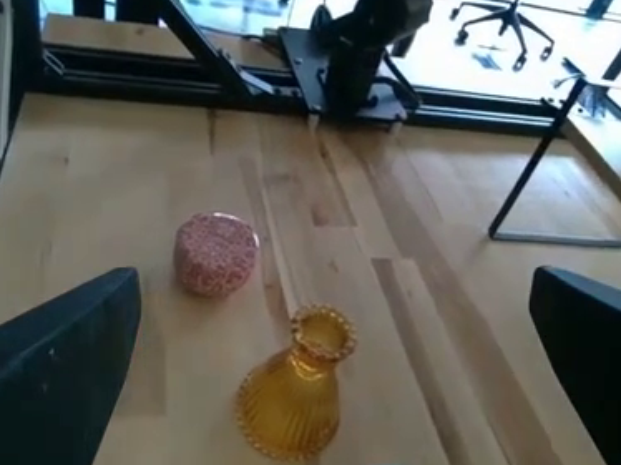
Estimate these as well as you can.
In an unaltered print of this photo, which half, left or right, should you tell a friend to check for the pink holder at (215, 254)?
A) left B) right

A)

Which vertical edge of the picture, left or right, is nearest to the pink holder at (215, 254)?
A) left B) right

A)

